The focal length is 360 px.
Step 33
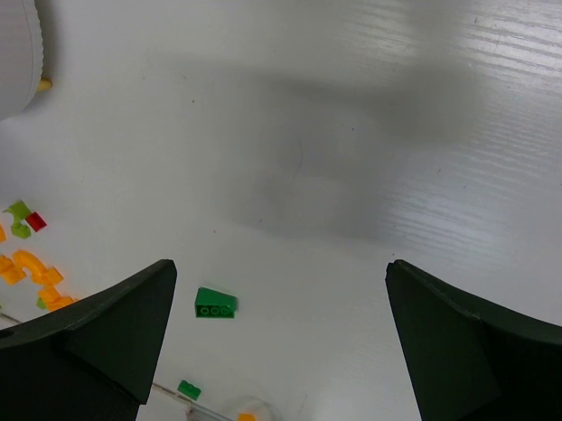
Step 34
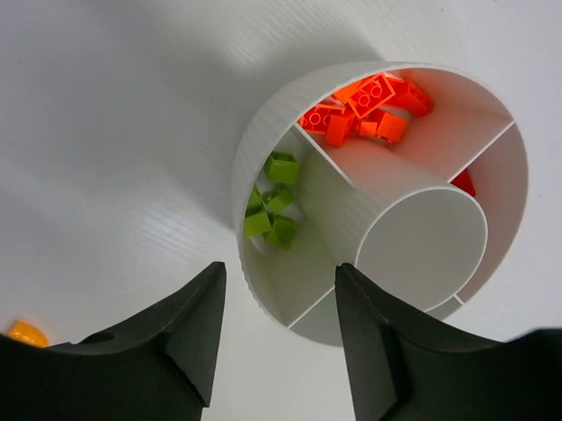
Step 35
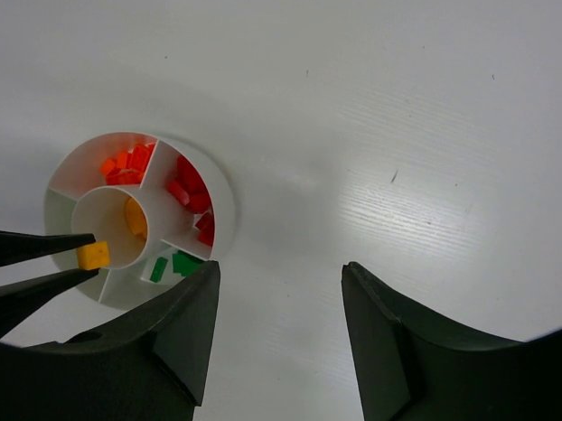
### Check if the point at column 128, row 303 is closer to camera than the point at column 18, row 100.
Yes

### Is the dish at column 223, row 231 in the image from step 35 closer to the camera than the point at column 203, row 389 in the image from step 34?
No

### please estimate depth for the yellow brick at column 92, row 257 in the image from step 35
About 23 centimetres

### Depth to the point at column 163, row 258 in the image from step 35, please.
About 35 centimetres

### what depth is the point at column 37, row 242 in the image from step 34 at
About 23 centimetres

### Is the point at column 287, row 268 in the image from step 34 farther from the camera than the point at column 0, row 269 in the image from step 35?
No

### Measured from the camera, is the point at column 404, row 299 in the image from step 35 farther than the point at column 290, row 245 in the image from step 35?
No

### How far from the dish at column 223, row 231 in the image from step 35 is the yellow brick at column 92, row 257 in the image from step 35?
About 11 centimetres

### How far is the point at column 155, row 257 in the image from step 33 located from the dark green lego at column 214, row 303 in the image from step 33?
About 7 centimetres

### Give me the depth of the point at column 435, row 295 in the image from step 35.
About 35 centimetres

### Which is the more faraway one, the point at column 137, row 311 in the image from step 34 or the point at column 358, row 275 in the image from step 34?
The point at column 137, row 311 in the image from step 34

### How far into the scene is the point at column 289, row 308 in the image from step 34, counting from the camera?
About 19 centimetres

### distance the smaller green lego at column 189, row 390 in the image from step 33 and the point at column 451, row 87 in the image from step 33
About 37 centimetres

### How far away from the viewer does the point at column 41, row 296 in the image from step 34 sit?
About 24 centimetres

